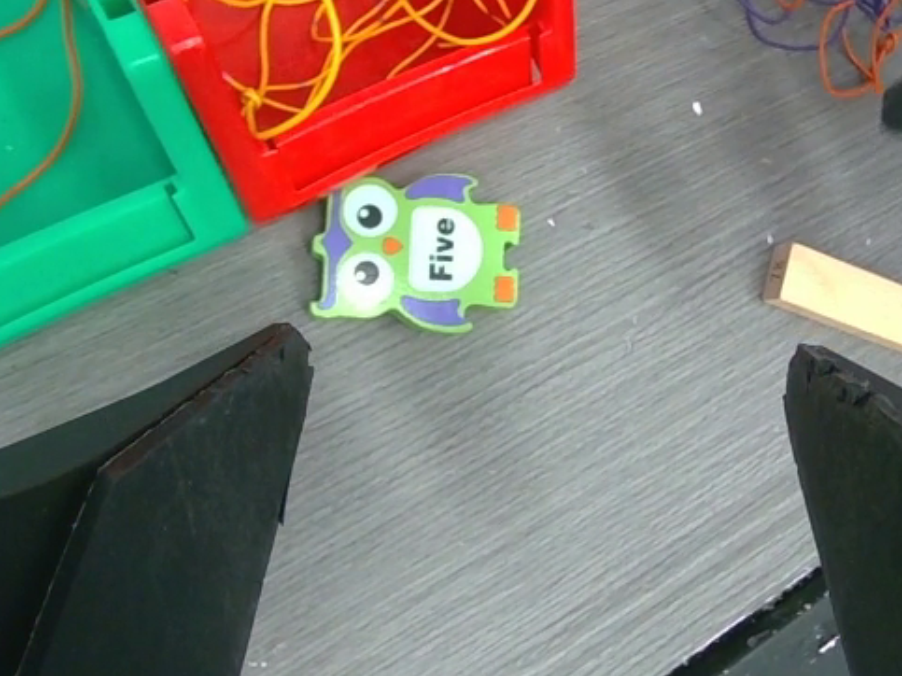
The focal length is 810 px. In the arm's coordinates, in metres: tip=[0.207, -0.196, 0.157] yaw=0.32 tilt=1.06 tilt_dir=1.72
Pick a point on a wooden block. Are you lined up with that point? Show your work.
Wooden block: at (828, 290)
Going straight down, the gripper lands at: (426, 373)
Error right in the image ≈ 0.159 m
Error up in the image ≈ 0.034 m
Image right, in the arm's axes = (cos(yaw), sin(yaw)) = (cos(0.32), sin(0.32)) = (0.949, 0.315)
Image up, in the arm's axes = (-sin(yaw), cos(yaw)) = (-0.315, 0.949)
Move = error right * image right + error up * image up = 0.159 * (0.949, 0.315) + 0.034 * (-0.315, 0.949) = (0.140, 0.082) m
New position = tip + move = (0.207, -0.196) + (0.140, 0.082) = (0.347, -0.114) m
Distance to move = sqrt(0.140^2 + 0.082^2) = 0.162 m
Lined up (within 0.02 m)? 0.162 >= 0.02, so no
